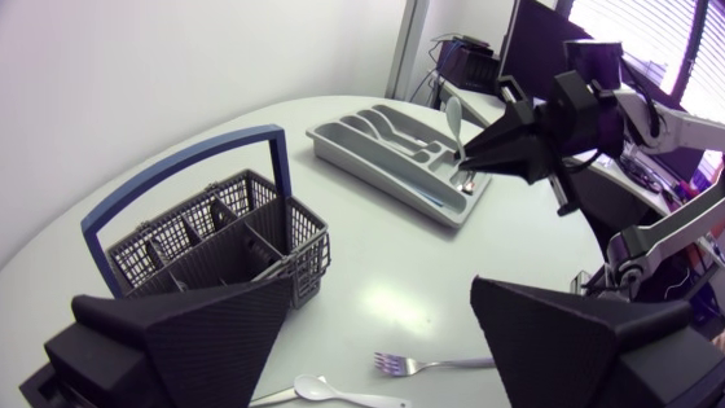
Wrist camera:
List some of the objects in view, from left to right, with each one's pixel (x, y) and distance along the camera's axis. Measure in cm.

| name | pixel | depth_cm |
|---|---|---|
| gray cutlery basket | [245, 227] | 29.2 |
| gray cutlery tray | [394, 152] | 58.4 |
| silver fork | [396, 365] | 31.2 |
| black computer monitor | [532, 53] | 103.1 |

